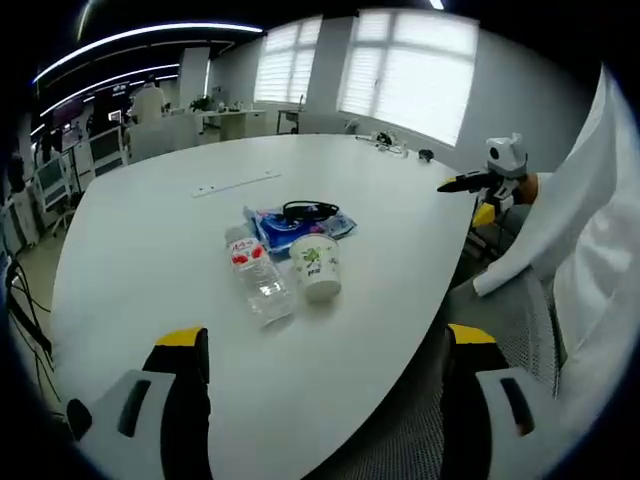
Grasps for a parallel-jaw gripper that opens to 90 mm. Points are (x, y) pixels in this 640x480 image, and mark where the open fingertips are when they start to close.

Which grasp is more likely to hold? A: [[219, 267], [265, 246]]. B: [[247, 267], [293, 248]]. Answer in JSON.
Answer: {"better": "A", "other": "finger_hits_object"}

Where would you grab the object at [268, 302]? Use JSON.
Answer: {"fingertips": [[220, 265], [278, 268]]}

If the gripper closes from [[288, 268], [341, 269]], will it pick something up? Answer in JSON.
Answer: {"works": true}

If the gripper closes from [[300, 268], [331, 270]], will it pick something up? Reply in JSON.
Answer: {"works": false, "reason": "too_narrow"}

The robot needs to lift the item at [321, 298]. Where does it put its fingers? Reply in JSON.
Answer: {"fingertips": [[283, 262], [343, 274]]}

